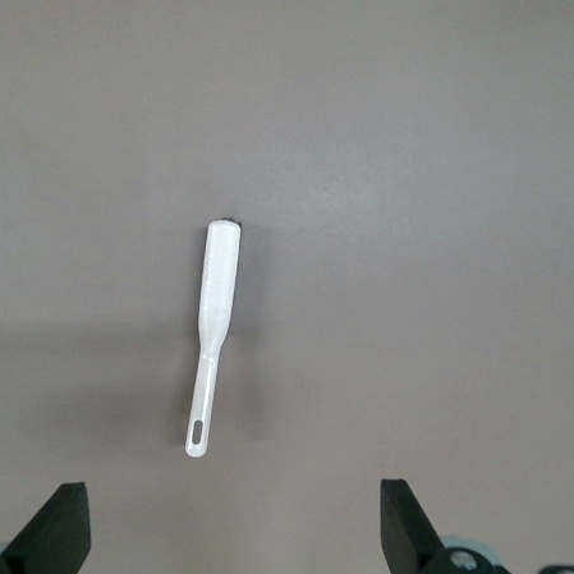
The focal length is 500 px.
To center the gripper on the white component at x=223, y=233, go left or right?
Easy: left.

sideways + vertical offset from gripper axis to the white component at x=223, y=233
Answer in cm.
You'd move 3.7 cm to the left and 9.9 cm up.

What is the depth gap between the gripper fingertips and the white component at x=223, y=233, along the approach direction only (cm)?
Around 42.8 cm to go.

